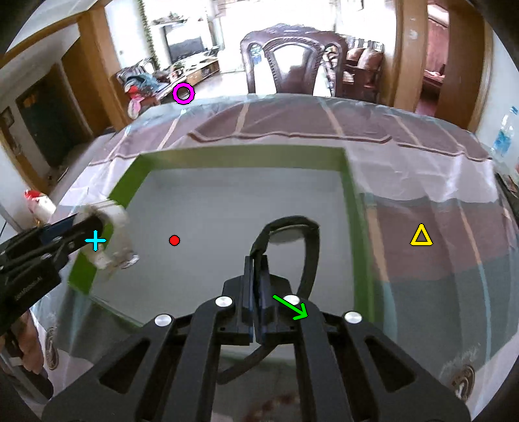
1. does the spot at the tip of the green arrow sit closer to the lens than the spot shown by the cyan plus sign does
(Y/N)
Y.
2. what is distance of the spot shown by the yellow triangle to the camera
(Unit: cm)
About 19.6 cm.
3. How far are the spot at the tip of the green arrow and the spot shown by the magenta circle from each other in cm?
About 383.4 cm.
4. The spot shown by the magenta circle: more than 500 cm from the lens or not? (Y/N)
N.
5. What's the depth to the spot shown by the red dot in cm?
About 23.5 cm.
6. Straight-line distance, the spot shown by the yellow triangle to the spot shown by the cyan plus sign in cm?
About 36.5 cm.
